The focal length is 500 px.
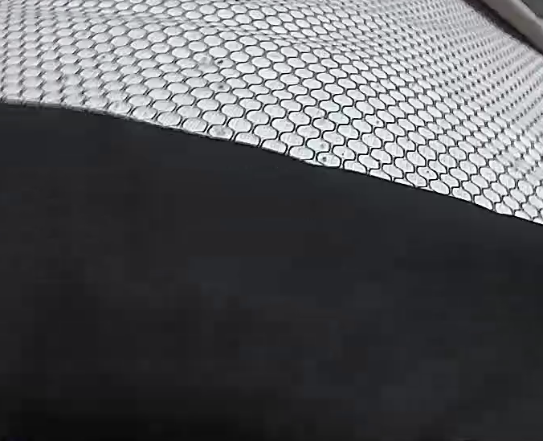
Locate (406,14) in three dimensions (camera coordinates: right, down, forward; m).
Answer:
(0.099, -0.155, 0.332)

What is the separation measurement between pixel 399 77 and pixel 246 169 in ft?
0.424

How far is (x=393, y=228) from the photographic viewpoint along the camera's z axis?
16.4cm

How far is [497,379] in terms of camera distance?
132mm

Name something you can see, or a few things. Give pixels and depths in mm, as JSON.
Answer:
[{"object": "pants", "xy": [214, 318], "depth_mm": 128}]

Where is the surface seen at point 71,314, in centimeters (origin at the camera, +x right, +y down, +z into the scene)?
(-5.3, 2.4, 12.1)

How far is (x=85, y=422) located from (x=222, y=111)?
0.447ft

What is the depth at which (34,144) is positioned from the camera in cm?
16.4

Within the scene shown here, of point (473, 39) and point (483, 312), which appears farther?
point (473, 39)

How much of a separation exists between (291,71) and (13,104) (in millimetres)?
127

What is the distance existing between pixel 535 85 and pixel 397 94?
0.484ft

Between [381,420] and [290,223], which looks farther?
[290,223]

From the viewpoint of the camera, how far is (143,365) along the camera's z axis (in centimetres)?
11.6

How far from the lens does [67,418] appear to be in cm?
10.2

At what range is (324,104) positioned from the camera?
8.55 inches

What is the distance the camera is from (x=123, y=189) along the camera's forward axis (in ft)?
0.507

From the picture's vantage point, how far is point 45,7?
252 mm

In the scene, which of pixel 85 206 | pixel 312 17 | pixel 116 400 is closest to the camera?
pixel 116 400
